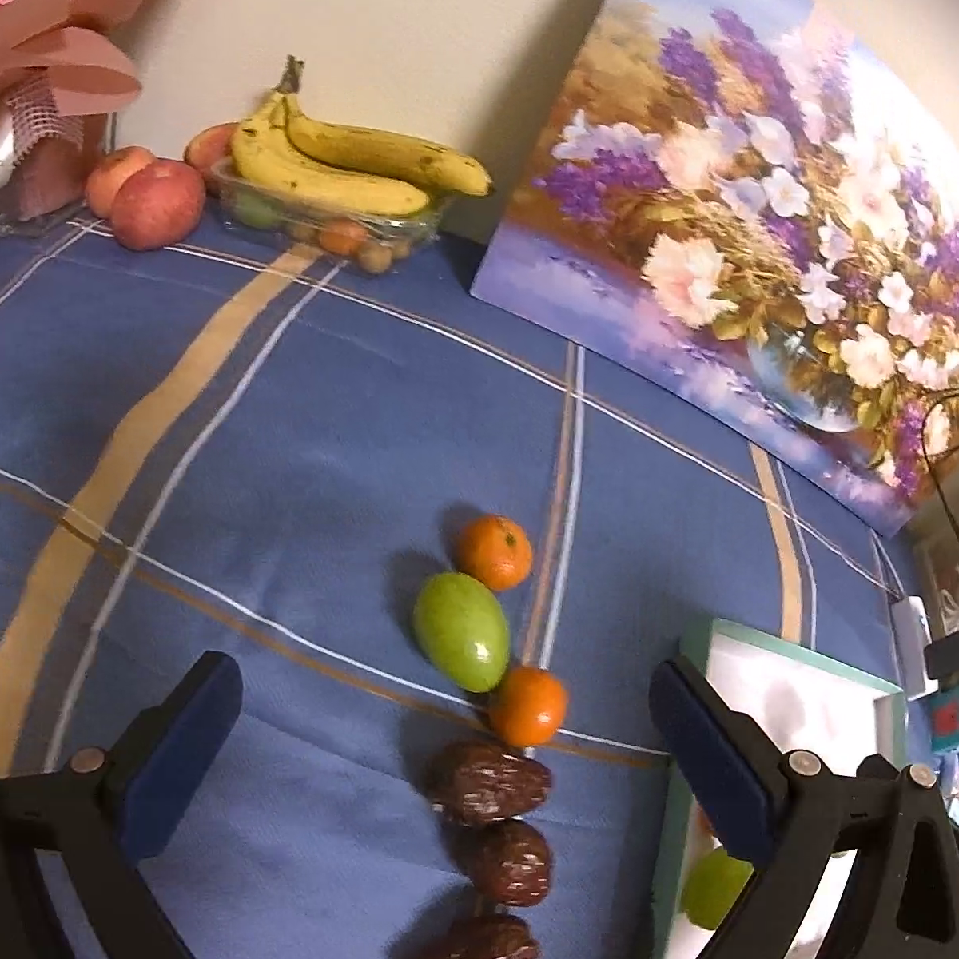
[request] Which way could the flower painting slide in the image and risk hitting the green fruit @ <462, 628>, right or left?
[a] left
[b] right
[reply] [a]
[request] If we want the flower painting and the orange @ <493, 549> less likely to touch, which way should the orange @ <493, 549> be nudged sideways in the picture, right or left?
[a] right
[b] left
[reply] [b]
